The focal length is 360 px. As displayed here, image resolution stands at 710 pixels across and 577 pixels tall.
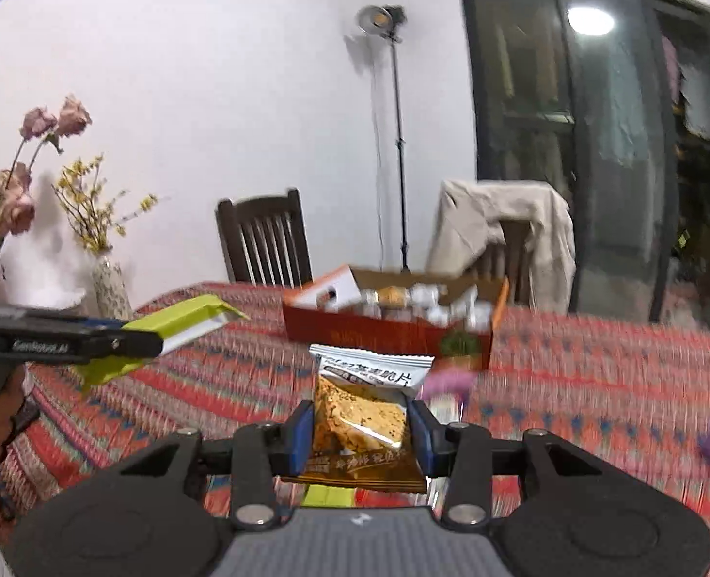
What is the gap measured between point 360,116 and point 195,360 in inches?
62.74

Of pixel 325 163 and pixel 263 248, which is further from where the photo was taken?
pixel 325 163

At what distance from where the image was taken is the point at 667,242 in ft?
4.697

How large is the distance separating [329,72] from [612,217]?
1.654 metres

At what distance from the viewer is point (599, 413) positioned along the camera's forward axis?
0.332 metres

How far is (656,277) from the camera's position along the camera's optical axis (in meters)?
1.519

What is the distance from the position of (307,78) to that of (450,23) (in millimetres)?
958

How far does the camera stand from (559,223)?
3.562 feet

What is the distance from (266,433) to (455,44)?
2.131 m

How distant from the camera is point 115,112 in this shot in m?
0.673

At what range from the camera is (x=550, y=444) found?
7.7 cm

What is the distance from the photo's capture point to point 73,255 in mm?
628

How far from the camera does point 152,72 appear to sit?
0.740 metres

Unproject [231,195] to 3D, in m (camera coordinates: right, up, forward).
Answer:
(-0.392, 0.304, 1.085)

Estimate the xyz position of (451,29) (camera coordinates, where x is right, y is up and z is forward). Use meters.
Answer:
(0.515, 1.458, 1.570)

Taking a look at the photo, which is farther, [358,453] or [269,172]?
[269,172]

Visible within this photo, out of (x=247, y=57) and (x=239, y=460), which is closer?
(x=239, y=460)

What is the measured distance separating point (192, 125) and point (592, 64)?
2.002 metres

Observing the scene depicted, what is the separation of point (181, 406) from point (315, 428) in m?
0.379

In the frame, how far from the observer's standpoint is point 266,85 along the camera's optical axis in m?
1.149

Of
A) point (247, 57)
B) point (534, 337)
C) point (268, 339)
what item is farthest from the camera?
point (247, 57)

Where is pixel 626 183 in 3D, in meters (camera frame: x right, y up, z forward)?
(1.483, 0.629, 1.516)

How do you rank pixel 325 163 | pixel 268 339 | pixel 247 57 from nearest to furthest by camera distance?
pixel 268 339 → pixel 247 57 → pixel 325 163
